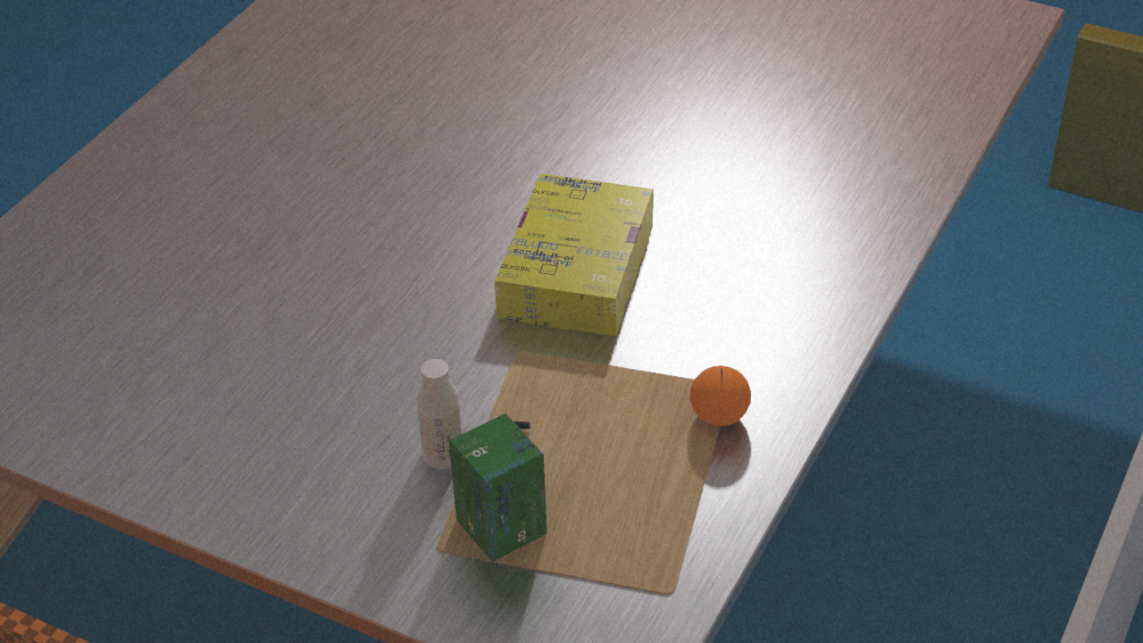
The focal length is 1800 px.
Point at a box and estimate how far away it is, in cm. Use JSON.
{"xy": [575, 254], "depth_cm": 218.7}
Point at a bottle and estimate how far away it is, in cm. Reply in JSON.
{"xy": [438, 413], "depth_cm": 195.2}
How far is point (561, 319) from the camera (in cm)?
216.9
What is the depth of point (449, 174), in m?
2.411
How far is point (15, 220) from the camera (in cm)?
235.7
